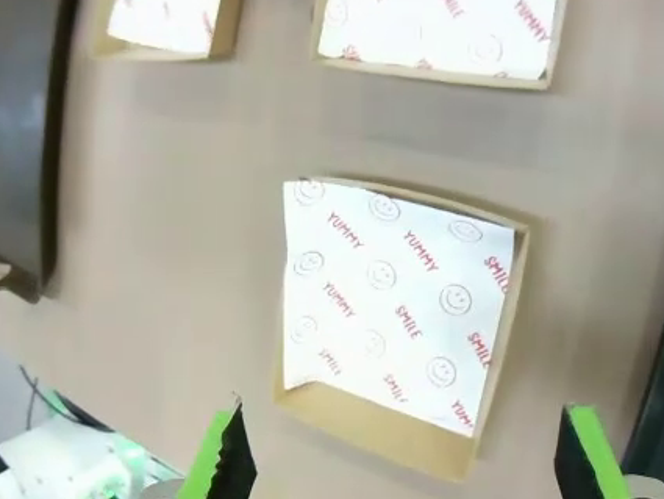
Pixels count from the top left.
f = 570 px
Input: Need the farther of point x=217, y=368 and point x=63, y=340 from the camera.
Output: point x=63, y=340
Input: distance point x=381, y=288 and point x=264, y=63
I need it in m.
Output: 0.158
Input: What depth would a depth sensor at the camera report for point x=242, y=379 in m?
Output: 0.387
